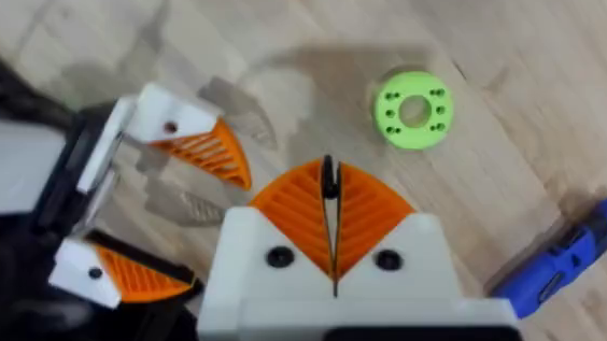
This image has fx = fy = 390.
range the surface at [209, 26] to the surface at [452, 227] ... 38 cm
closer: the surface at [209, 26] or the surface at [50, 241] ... the surface at [50, 241]
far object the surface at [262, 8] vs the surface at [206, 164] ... the surface at [262, 8]
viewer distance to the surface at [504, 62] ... 44 cm
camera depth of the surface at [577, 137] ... 46 cm
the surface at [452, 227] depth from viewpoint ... 49 cm
